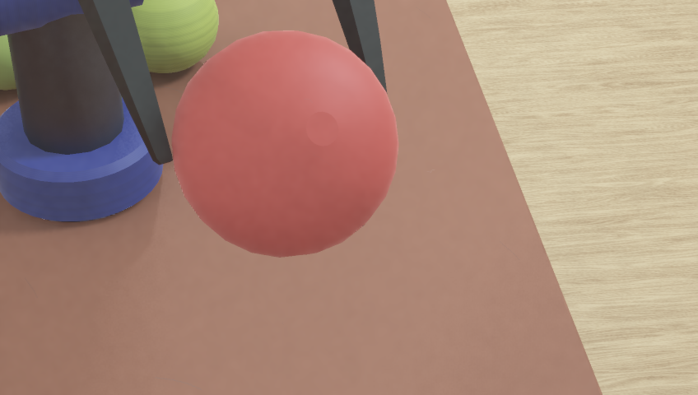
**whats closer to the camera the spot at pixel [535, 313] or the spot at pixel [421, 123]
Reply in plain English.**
The spot at pixel [535, 313] is nearer.

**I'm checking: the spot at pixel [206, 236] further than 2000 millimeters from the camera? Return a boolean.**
False

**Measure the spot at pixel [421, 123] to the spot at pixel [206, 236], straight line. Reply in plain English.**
approx 164 millimeters

